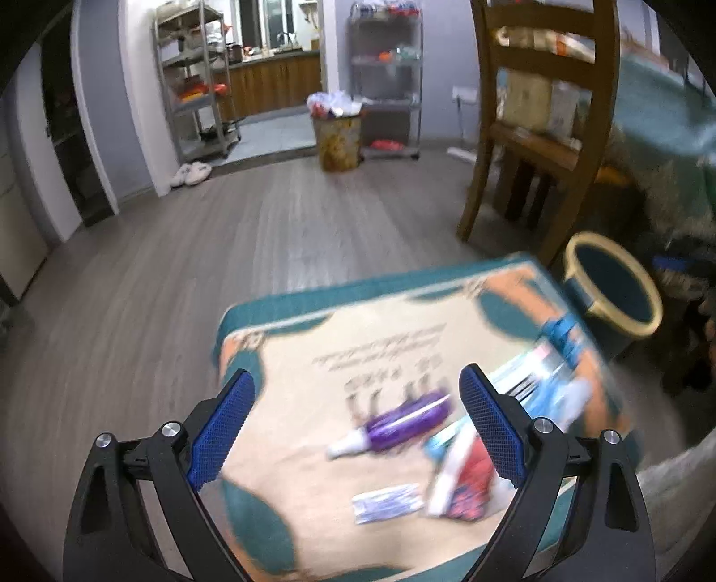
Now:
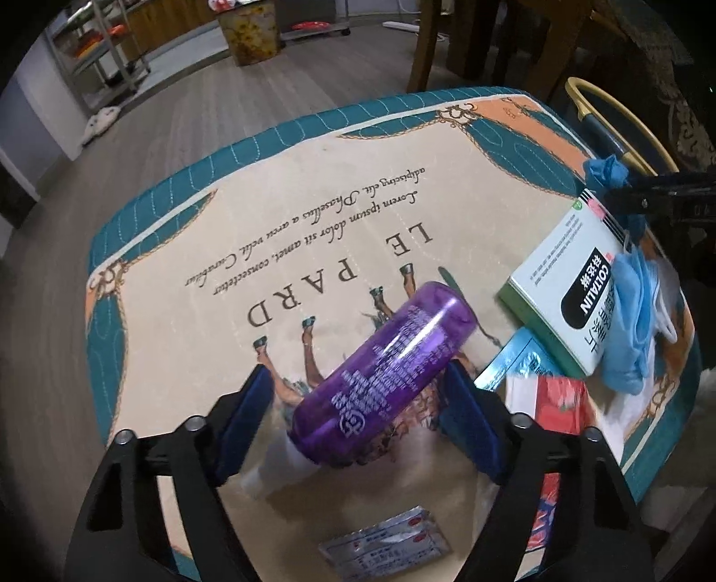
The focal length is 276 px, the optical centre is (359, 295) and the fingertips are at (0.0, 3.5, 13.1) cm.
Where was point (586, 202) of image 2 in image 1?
[539, 345]
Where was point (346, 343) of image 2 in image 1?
[391, 403]
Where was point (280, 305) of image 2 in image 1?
[362, 383]
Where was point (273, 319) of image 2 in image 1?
[358, 389]
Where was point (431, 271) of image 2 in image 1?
[438, 379]
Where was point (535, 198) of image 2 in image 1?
[502, 346]
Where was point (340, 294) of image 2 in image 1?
[392, 383]
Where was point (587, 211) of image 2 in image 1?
[536, 351]
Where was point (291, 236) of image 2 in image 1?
[372, 352]
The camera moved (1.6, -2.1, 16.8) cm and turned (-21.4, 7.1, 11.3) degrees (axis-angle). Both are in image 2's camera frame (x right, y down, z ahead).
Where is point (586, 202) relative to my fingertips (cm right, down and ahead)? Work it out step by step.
Same point in image 1: (539, 345)
Lens distortion: too large to triangulate
Estimated depth ≈ 14.0 cm
Right of the camera ≈ 16.5 cm
Down from the camera ≈ -6.7 cm
Offset = (right, down, depth) - fingertips = (16.5, -6.7, 14.0) - (0.0, 3.5, 13.1) = (16.5, -10.2, 0.9) cm
Between the fingers? no
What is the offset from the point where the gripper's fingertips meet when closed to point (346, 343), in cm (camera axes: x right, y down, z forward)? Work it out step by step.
Same point in image 1: (391, 403)
Lens distortion: too large to triangulate
Estimated depth ≈ 13.2 cm
Right of the camera = (x - centre x) · depth / focal length = (346 - 359) · 13.2 / 276 = -0.6 cm
Down from the camera = (y - centre y) · depth / focal length = (343 - 295) · 13.2 / 276 = 2.3 cm
Offset = (right, down, depth) - fingertips = (-0.6, 2.3, 13.2) - (0.0, 3.5, 13.1) = (-0.6, -1.2, 0.1) cm
Between the fingers? maybe
